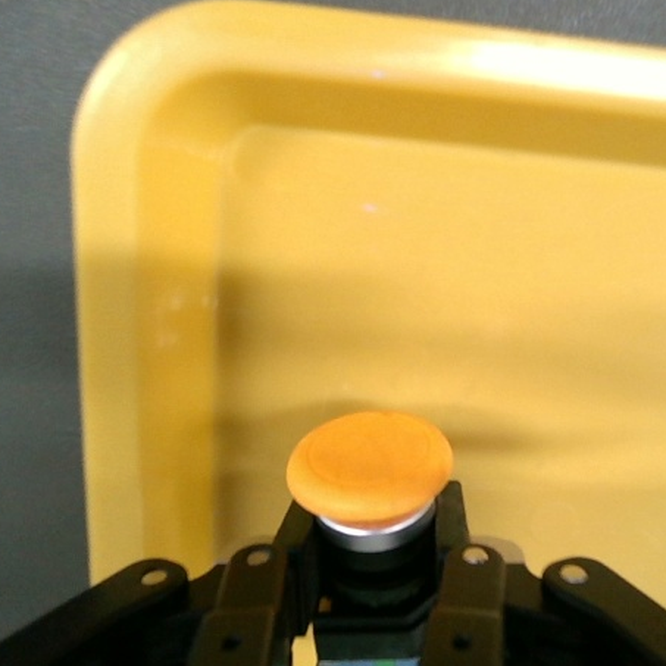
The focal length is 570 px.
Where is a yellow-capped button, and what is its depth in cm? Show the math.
Location: (366, 469)
Endpoints: (287, 470), (452, 470)
Span in the image = 452 - 287 = 165 px
Physical span ≈ 3.7 cm
Distance from the camera = focal length × physical span / span in the image = 570 × 3.7 / 165 = 12.8 cm
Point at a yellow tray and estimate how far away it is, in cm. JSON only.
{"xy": [585, 253], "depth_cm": 16.5}
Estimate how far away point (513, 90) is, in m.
0.13
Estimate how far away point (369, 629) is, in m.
0.12
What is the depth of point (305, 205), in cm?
15.8
